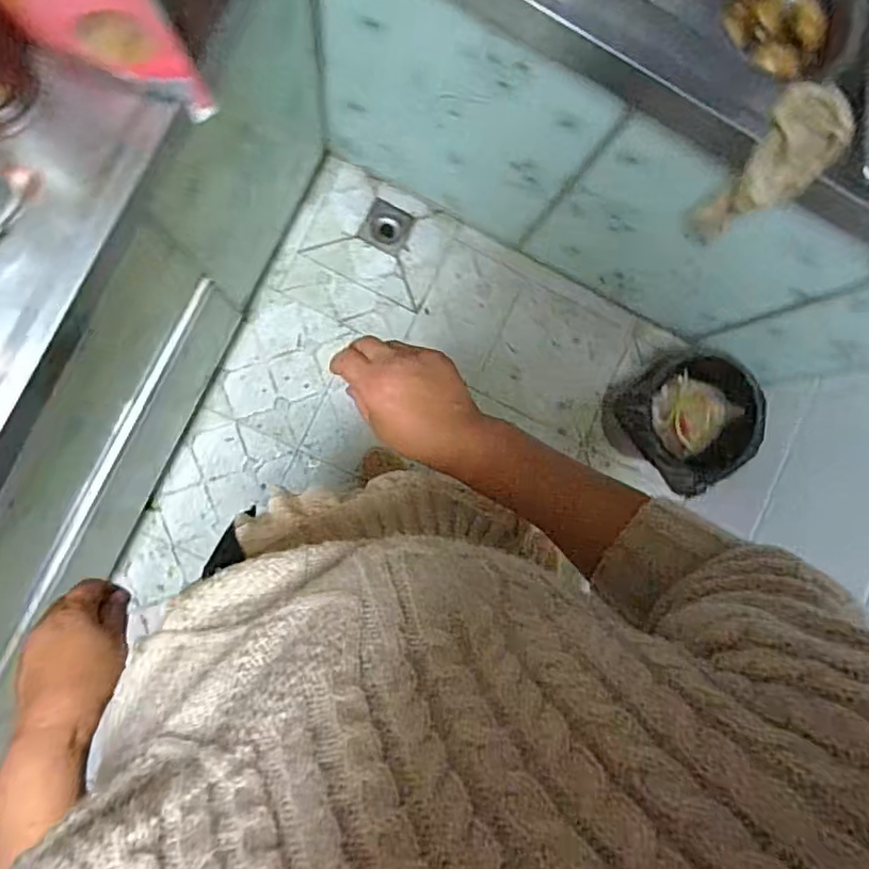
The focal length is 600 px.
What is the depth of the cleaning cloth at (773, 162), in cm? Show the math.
Endpoints: (829, 84), (708, 241)
Actual size: about 23.9 cm
Size in the image = sqrt((829 - 708)^2 + (241 - 84)^2) = 198 px
Distance from the camera = focal length * actual size / size in the image = 600 * 23.9 / 198 = 72.4 cm
